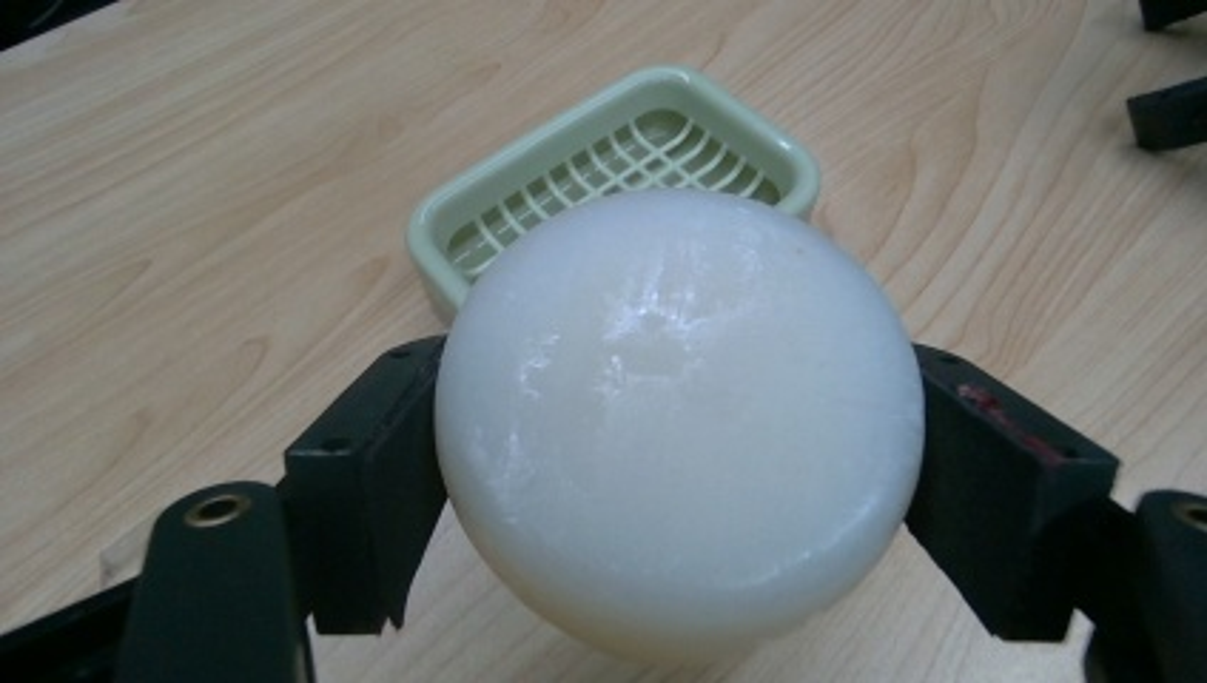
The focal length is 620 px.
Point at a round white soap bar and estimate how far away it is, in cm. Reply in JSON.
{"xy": [681, 388], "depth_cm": 6.4}
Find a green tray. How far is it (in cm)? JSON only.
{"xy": [659, 135], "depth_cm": 22.7}
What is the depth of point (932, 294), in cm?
21.1
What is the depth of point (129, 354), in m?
0.21
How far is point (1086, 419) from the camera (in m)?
0.19
